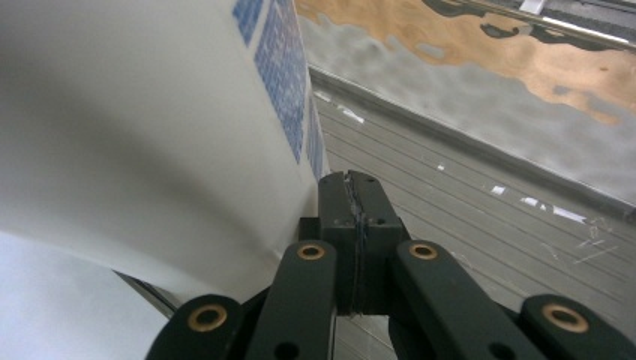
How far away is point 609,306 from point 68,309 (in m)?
0.251

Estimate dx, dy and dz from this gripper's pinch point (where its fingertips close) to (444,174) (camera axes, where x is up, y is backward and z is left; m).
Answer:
(0.011, -0.065, -0.061)

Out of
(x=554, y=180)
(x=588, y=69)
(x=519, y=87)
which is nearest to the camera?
(x=588, y=69)

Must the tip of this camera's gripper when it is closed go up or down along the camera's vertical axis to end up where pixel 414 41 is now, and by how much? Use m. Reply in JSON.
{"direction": "up", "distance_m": 0.076}

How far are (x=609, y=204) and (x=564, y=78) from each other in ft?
0.251

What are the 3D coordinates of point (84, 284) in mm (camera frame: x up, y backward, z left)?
(-53, -164, 118)

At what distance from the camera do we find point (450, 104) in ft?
0.579

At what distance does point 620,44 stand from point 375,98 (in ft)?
0.373

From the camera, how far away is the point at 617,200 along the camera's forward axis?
16.1cm

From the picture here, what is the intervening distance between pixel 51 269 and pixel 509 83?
0.245 meters

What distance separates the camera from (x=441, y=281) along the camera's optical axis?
0.202ft

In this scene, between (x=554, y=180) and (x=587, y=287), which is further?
(x=554, y=180)

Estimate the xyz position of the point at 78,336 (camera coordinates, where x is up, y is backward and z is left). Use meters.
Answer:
(-0.074, -0.153, 0.112)

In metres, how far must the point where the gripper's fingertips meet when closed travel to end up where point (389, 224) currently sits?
0.032

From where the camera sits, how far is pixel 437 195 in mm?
172

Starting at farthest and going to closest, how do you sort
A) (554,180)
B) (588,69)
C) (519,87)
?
1. (554,180)
2. (519,87)
3. (588,69)

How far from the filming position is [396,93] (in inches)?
7.66

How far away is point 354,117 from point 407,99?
33mm

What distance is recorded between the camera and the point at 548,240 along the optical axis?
157 millimetres

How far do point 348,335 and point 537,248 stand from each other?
0.100 m

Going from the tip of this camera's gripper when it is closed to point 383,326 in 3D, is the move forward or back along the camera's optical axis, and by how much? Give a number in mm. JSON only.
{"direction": "forward", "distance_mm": 27}

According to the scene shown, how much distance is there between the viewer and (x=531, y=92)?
14.4 centimetres

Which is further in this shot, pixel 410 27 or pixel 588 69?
pixel 410 27

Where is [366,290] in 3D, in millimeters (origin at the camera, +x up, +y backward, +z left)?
(-28, -82, -13)

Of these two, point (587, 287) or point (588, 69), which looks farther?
point (587, 287)

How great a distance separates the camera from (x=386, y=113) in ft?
0.653

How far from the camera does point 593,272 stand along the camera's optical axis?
14.9 cm
